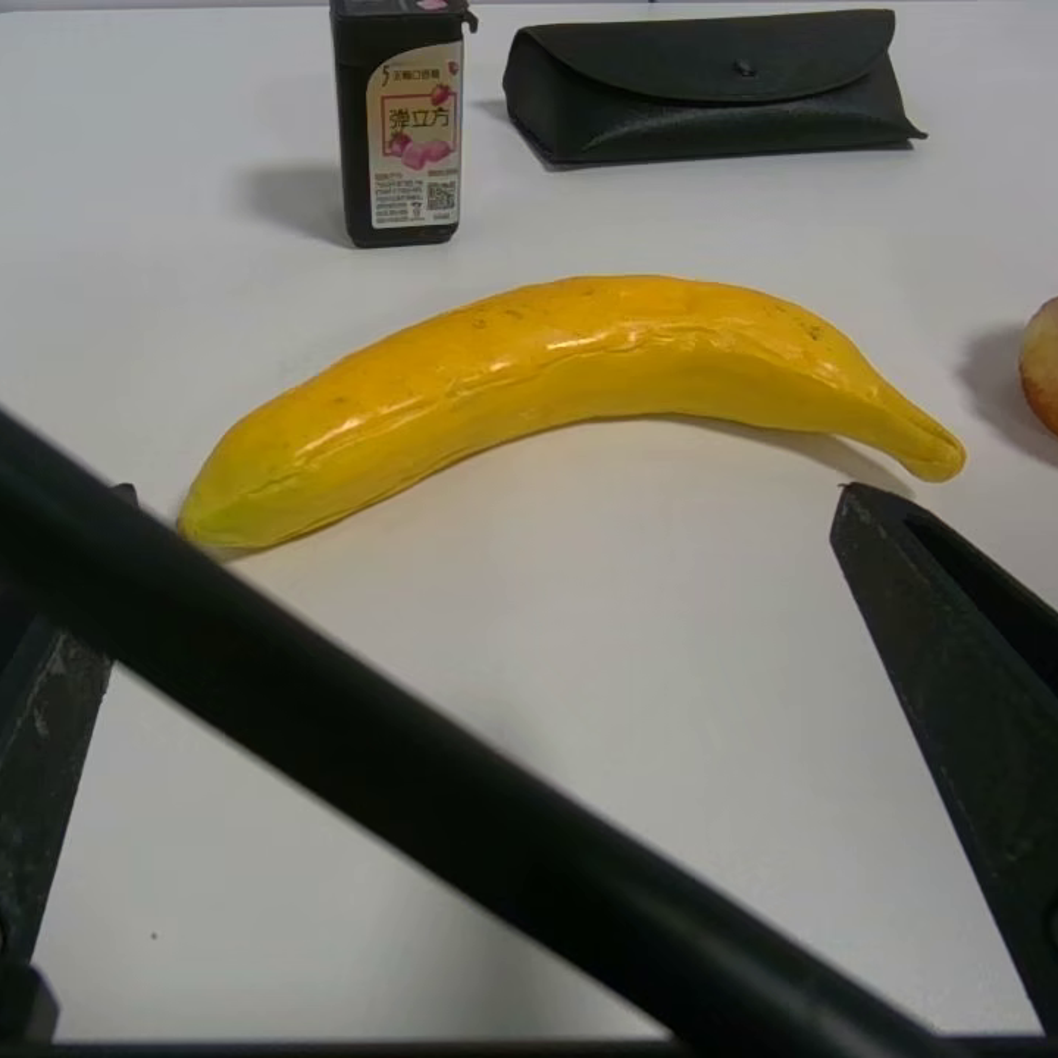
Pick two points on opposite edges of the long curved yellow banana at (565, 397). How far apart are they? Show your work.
Actual size ≈ 17.0 cm
Edge pixels: (228, 431), (871, 367)
Size in the image = √((871 - 228)² + (431 - 367)²) = 646 px
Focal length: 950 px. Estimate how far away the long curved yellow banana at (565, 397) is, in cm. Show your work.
Distance from the camera = focal length × actual size / size in the image = 950 × 17.0 / 646 = 25.0 cm
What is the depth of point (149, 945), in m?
0.171
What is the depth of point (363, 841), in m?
0.184
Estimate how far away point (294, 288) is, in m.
0.331
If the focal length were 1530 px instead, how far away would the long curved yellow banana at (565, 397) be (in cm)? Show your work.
Distance from the camera = focal length × actual size / size in the image = 1530 × 17.0 / 646 = 40.3 cm
